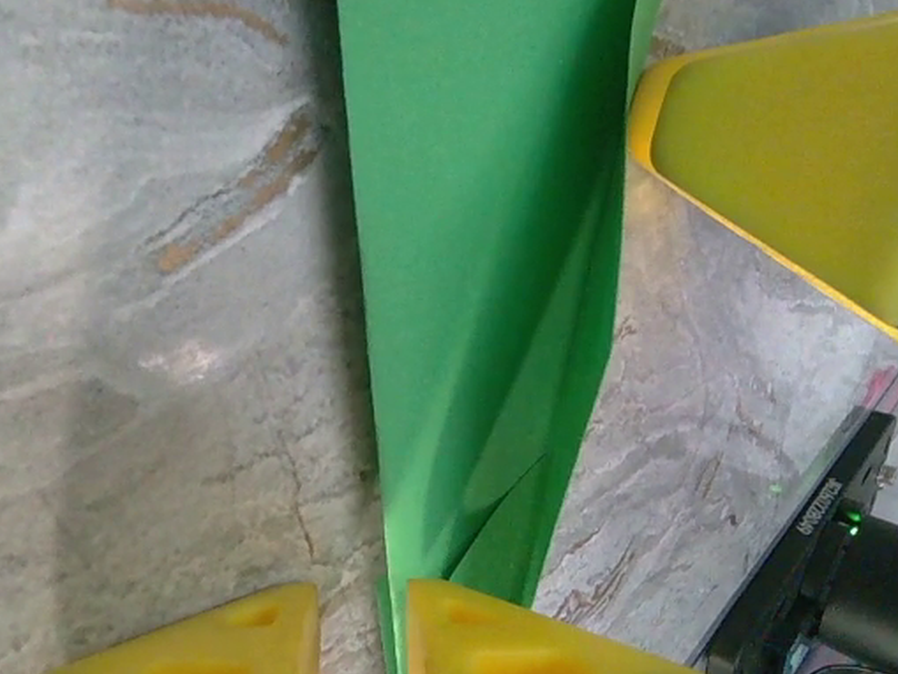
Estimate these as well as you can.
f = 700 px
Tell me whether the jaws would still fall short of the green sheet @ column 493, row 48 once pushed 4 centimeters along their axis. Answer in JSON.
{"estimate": false}
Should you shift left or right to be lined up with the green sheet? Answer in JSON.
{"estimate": "right"}
